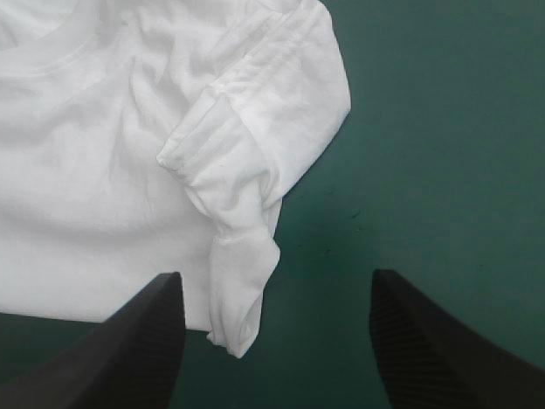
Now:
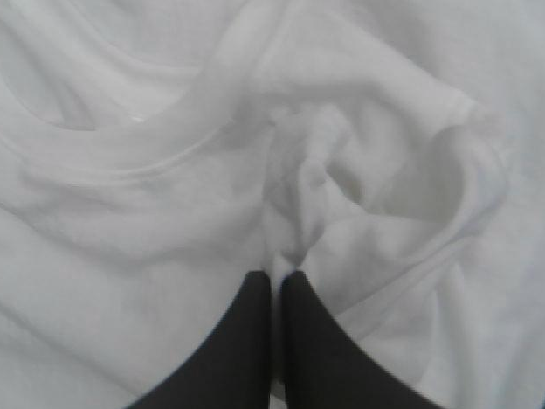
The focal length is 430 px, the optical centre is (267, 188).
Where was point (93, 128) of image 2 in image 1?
[16, 47]
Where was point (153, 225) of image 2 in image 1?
[56, 101]
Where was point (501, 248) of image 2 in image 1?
[255, 78]
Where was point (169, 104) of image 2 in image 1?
[65, 26]
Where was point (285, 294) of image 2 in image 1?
on the gripper
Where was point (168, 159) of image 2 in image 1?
[65, 57]
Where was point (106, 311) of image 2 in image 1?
[23, 168]
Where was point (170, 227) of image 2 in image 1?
[67, 100]
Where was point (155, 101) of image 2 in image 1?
[56, 27]
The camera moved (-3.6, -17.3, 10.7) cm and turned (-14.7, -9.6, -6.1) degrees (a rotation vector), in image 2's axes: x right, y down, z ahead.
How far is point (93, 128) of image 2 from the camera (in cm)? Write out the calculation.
Match in image 1: (16, 47)
Lens distortion: small
Without the rotation = (16, 47) rotated by (14.7, 9.6, 6.1) degrees = (102, -96)
Shift in y = -96 - 128 = -224 px
Pixels from centre = -96 - 188 = -284 px
Depth = (focal length * move down - pixels from centre * move ahead) / shift = (430 * (-17.3) - (-284) * 10.7) / (-224) = (-7439 - (-3038.8)) / (-224) = -4400.2 / (-224) = 19.6 cm
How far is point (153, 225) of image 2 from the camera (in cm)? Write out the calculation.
Match in image 1: (56, 101)
Lens distortion: small
Without the rotation = (56, 101) rotated by (14.7, 9.6, 6.1) degrees = (141, -32)
Shift in y = -32 - 225 = -257 px
Pixels from centre = -32 - 188 = -220 px
Depth = (focal length * move down - pixels from centre * move ahead) / shift = (430 * (-17.3) - (-220) * 10.7) / (-257) = (-7439 - (-2354)) / (-257) = -5085 / (-257) = 19.8 cm
